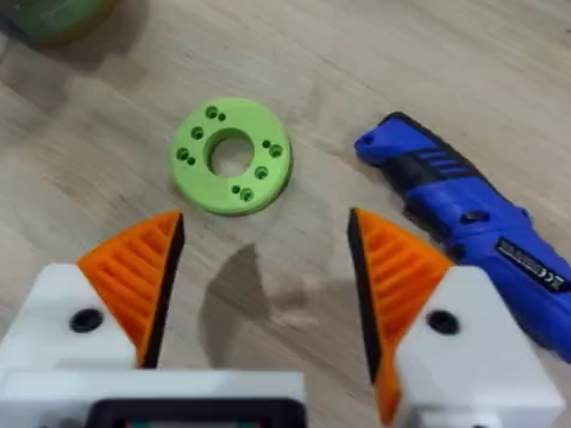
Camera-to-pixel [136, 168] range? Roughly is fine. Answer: 337 millimeters
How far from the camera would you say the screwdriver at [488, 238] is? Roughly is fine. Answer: 280 millimeters
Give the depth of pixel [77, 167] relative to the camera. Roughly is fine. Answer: 338 millimeters
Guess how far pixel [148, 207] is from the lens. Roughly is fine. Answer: 331 millimeters
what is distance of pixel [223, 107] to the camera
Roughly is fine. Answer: 323 millimeters
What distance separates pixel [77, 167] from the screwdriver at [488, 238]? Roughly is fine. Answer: 302 millimeters
